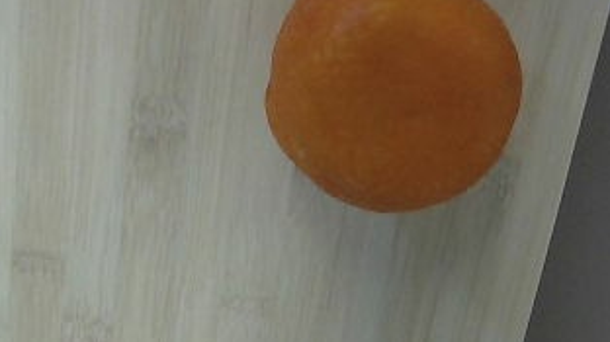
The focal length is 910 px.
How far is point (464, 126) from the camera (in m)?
0.240
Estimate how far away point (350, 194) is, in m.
0.253
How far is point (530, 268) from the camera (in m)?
0.326
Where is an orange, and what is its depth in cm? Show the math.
Location: (393, 83)
Endpoints: (281, 29), (506, 142)
Span in pixels = sqrt((506 - 281)^2 + (142 - 29)^2) = 252 px
Actual span ≈ 6.9 cm
Depth = focal length * actual span / span in pixels = 910 * 6.9 / 252 = 24.9 cm
